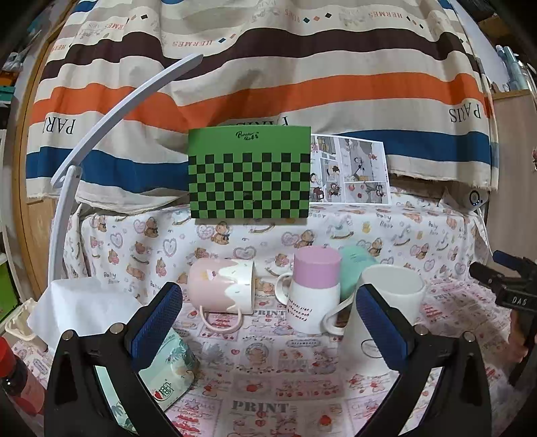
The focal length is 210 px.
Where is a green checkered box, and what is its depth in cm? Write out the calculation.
Pixel: (250, 173)
Edges: (248, 125), (249, 220)
Size in the image = sqrt((249 - 248)**2 + (220 - 125)**2) = 95 px
Actual size ~ 13.4 cm
Depth = focal length * actual size / size in the image = 210 * 13.4 / 95 = 29.6 cm
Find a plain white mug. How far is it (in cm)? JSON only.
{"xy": [391, 295], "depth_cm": 14.8}
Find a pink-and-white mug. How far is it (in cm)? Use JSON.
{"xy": [222, 289], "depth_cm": 26.0}
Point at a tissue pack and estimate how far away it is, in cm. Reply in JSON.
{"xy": [168, 373], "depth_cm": 13.8}
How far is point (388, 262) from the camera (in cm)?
34.1
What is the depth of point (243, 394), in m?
0.155
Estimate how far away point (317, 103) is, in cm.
39.0
